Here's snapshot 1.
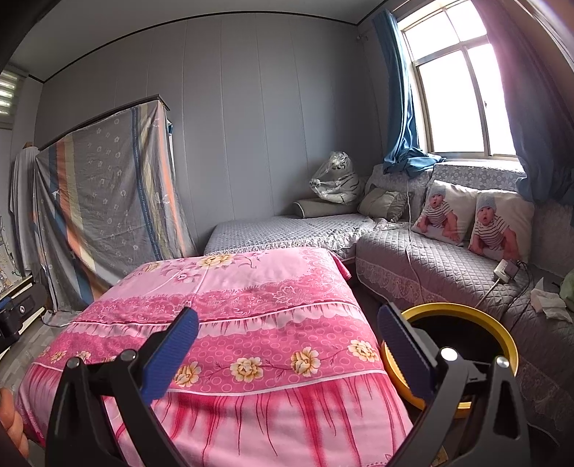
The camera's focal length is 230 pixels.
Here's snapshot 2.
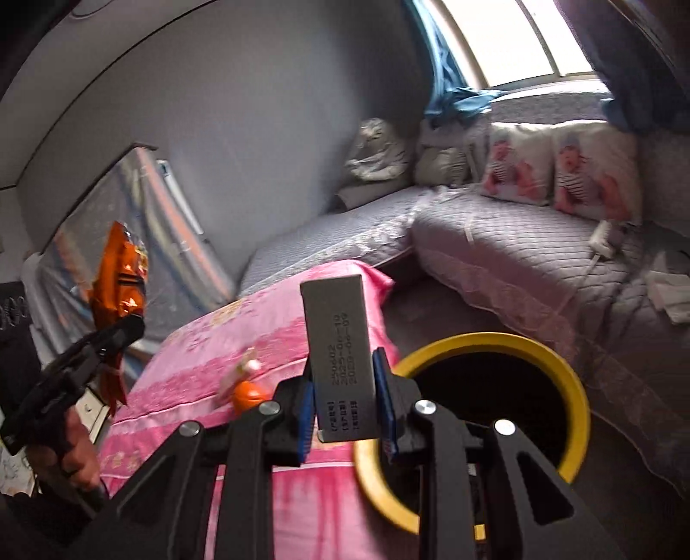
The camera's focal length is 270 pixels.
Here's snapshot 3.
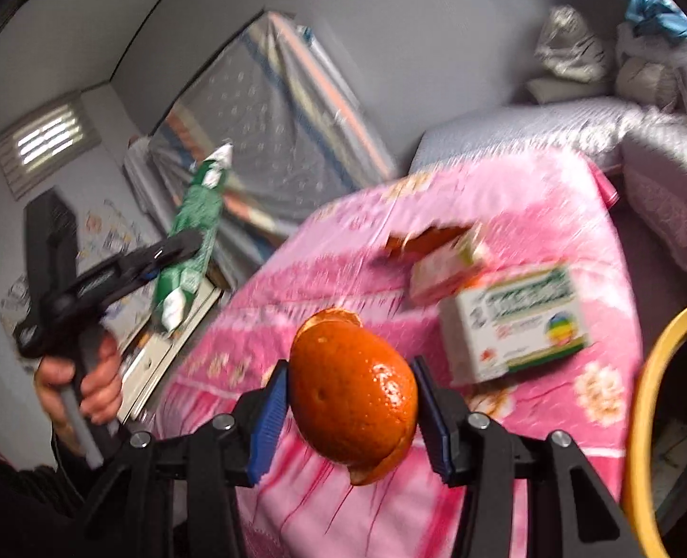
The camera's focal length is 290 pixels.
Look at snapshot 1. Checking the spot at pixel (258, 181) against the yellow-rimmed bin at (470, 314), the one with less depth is the yellow-rimmed bin at (470, 314).
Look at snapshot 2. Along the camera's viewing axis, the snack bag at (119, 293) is 0.133 meters out.
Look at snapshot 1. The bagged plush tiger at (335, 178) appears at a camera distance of 2.063 meters.
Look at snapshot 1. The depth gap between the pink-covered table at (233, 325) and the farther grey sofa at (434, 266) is 0.393 meters.
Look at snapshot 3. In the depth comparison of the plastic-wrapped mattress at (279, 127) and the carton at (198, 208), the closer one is the carton.
